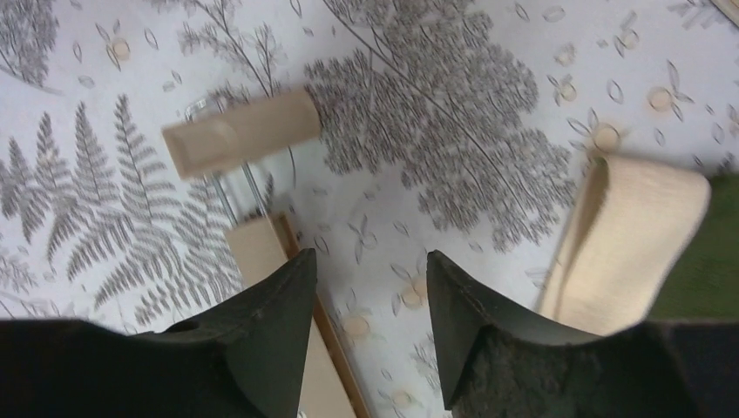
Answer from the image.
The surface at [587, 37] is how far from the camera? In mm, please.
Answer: As far as I can tell, the surface at [587, 37] is 144 millimeters from the camera.
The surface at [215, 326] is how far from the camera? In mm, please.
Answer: As far as I can tell, the surface at [215, 326] is 74 millimeters from the camera.
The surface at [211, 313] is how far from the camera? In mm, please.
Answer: As far as I can tell, the surface at [211, 313] is 85 millimeters from the camera.
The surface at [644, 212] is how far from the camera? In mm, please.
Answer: As far as I can tell, the surface at [644, 212] is 138 millimeters from the camera.
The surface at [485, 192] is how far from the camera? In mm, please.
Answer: As far as I can tell, the surface at [485, 192] is 158 millimeters from the camera.
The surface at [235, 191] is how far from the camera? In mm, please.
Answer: As far as I can tell, the surface at [235, 191] is 165 millimeters from the camera.
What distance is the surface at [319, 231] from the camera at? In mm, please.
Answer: Along the camera's viewing axis, the surface at [319, 231] is 166 millimeters out.
